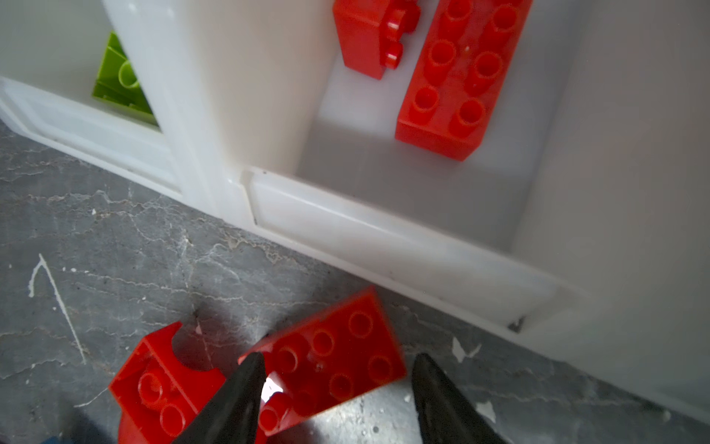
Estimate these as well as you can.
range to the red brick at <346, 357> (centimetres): 9.5
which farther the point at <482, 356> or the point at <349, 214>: point at <482, 356>
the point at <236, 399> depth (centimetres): 6.8
